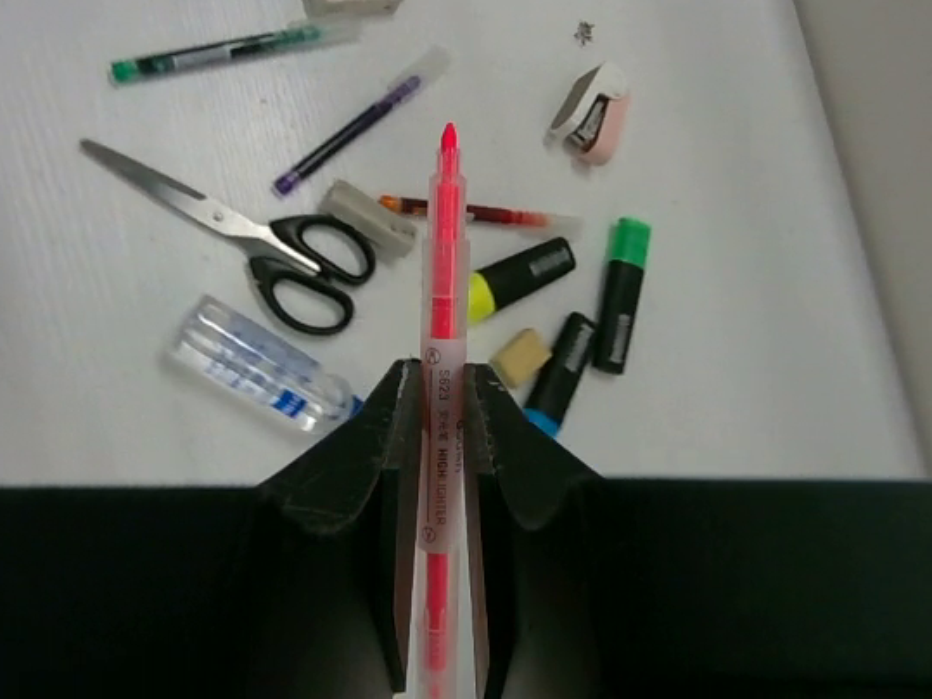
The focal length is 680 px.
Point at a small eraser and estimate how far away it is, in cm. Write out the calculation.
Location: (524, 353)
Edges: (507, 342), (535, 373)
Span in pixels = √((535 - 507)² + (373 - 342)²) = 42 px
Actual span ≈ 2.5 cm
Distance = focal length · actual span / span in pixels = 680 · 2.5 / 42 = 40.5 cm
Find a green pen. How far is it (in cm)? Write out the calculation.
Location: (310, 33)
Edges: (110, 72), (358, 25)
Span in pixels = √((358 - 110)² + (72 - 25)²) = 252 px
Actual span ≈ 14.1 cm
Distance = focal length · actual span / span in pixels = 680 · 14.1 / 252 = 38.0 cm
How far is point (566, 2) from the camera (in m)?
0.482
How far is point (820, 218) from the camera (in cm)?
57.8
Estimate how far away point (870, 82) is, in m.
0.576
